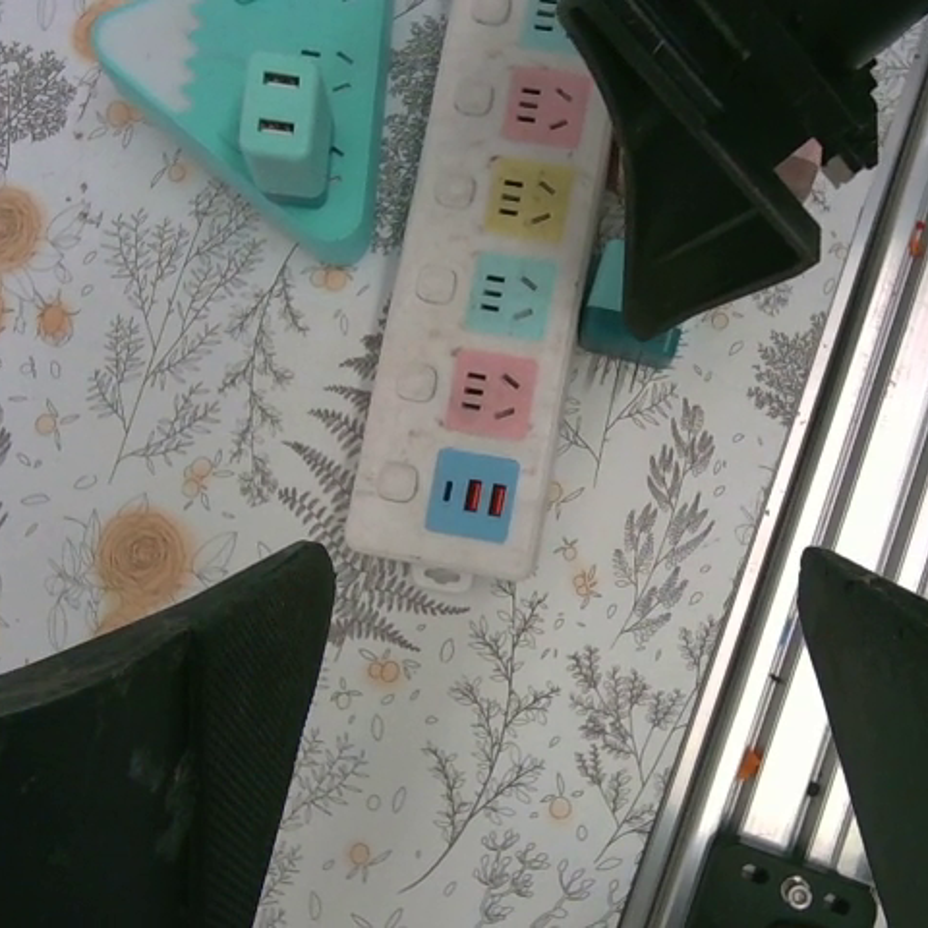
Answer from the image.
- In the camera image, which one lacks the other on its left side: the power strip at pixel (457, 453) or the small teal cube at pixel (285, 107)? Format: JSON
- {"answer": "the small teal cube"}
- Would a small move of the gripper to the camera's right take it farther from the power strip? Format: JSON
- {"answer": "yes"}
